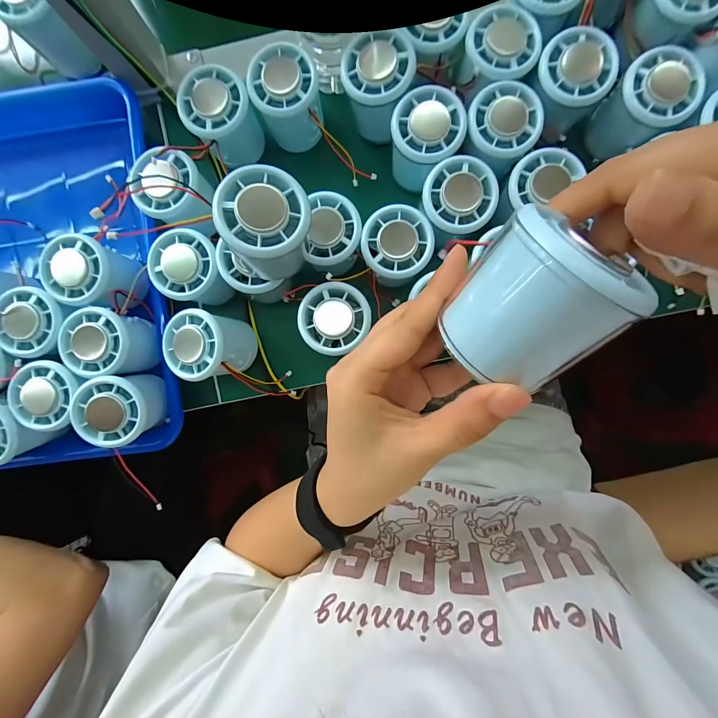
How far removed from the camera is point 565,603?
7.60 inches

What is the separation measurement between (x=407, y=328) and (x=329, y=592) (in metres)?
0.20

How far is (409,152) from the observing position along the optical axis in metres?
0.26

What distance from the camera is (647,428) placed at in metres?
0.83

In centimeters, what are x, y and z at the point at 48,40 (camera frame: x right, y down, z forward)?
(-27.5, -28.3, 29.2)

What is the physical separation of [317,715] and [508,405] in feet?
0.60

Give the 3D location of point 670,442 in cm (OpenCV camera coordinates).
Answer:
(73.6, 19.8, 77.9)

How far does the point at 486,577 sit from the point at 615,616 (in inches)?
2.80

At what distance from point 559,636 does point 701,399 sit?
797 mm

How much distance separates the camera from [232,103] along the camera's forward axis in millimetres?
263

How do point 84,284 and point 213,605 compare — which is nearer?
point 213,605

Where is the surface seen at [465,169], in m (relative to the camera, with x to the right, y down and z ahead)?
(0.082, -0.146, 0.253)

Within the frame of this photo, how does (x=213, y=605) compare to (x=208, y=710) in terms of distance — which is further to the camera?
(x=213, y=605)

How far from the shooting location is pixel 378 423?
0.517ft

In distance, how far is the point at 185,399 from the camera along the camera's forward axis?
29.8 cm

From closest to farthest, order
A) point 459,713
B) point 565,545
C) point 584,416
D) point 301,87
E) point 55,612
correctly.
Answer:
point 459,713
point 565,545
point 301,87
point 55,612
point 584,416

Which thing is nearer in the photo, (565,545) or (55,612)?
(565,545)

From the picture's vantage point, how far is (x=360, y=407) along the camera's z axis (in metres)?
0.16

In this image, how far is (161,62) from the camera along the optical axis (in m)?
0.30

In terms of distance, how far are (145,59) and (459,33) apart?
26.0 cm

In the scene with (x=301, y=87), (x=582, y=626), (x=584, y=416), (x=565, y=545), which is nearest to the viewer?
(x=582, y=626)

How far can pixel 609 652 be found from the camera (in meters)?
0.17

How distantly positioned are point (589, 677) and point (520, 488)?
0.21 metres
